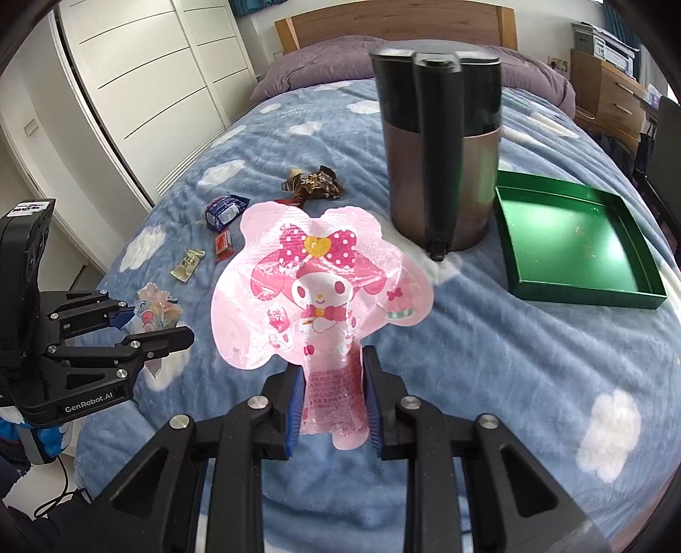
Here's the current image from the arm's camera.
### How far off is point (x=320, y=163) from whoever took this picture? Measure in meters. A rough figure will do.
0.47

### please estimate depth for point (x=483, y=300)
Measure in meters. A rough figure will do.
0.24

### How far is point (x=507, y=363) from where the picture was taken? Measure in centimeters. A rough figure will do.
20

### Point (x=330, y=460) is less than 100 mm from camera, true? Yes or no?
no

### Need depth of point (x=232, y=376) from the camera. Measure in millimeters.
277

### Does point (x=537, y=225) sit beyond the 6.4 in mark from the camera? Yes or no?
yes

